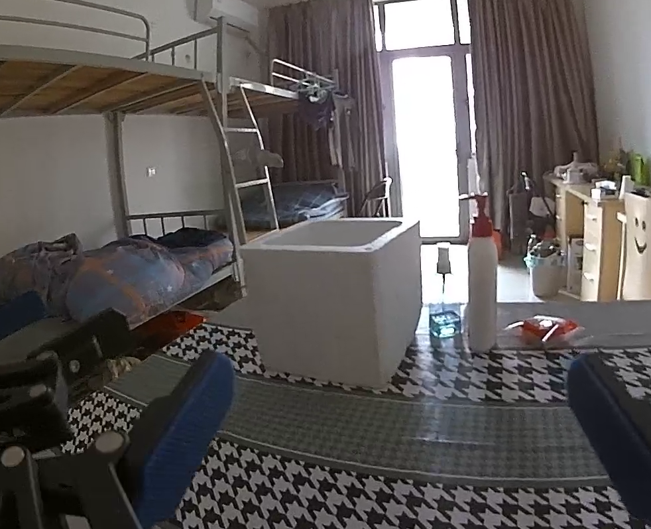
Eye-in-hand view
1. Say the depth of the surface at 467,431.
Around 0.34m.
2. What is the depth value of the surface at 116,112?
Around 2.42m.
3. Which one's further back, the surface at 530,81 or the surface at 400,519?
The surface at 530,81.
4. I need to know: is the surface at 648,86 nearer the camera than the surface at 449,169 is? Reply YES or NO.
YES.
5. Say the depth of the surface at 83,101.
Around 1.87m.
